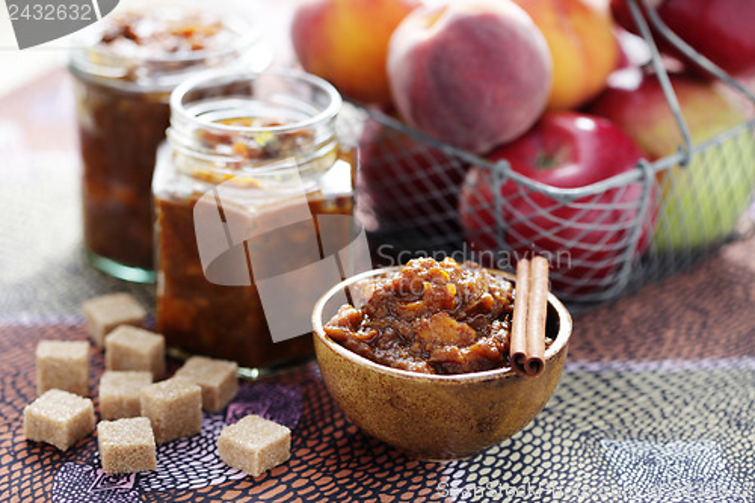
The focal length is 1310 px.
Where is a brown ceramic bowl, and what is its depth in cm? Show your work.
Location: (434, 398)
Opposite edges: (322, 373), (545, 401)
Size in the image = √((545 − 322)² + (401 − 373)²) = 225 px
Physical size ≈ 7.0 cm
Distance from the camera = focal length × physical size / size in the image = 1310 × 7.0 / 225 = 40.8 cm
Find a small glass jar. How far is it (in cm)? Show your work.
Location: (249, 213)
Opposite edges: (237, 361), (265, 74)
Size in the image = √((265 − 237)² + (361 − 74)²) = 288 px
Physical size ≈ 10.3 cm
Distance from the camera = focal length × physical size / size in the image = 1310 × 10.3 / 288 = 46.9 cm
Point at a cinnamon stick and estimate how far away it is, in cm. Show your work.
Location: (530, 317)
Opposite edges: (527, 376), (535, 257)
Size in the image = √((535 − 527)² + (376 − 257)²) = 119 px
Physical size ≈ 3.8 cm
Distance from the camera = focal length × physical size / size in the image = 1310 × 3.8 / 119 = 41.8 cm
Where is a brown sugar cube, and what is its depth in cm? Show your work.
Location: (59, 419)
Opposite edges: (24, 422), (94, 416)
Size in the image = √((94 − 24)² + (422 − 416)²) = 70 px
Physical size ≈ 2.3 cm
Distance from the camera = focal length × physical size / size in the image = 1310 × 2.3 / 70 = 43.0 cm
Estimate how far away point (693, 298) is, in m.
0.54
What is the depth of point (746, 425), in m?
0.45
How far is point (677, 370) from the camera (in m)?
0.48
